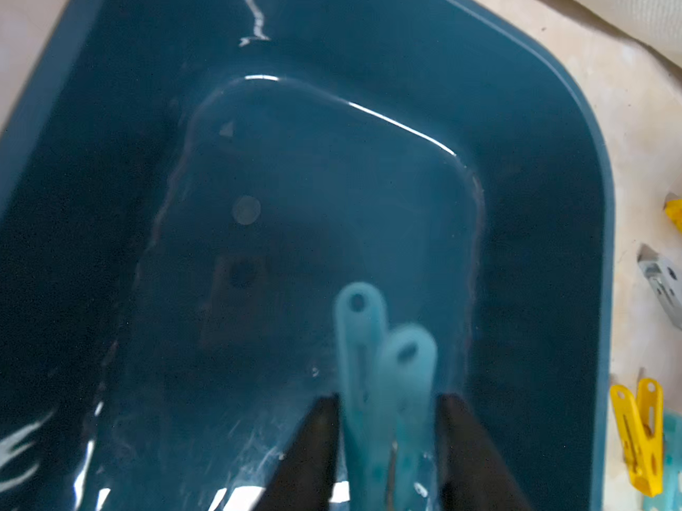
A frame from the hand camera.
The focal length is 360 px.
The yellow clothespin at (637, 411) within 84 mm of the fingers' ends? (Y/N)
N
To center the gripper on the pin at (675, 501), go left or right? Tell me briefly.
Right, I think.
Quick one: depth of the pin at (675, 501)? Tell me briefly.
It's 211 mm away.
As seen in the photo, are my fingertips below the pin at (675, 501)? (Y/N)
N.
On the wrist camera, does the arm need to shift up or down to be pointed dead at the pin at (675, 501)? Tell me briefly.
The answer is down.
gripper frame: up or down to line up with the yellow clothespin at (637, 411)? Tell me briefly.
Move the gripper down.
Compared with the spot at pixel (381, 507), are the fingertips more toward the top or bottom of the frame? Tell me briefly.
The fingertips are closer to the top edge than the spot at pixel (381, 507).
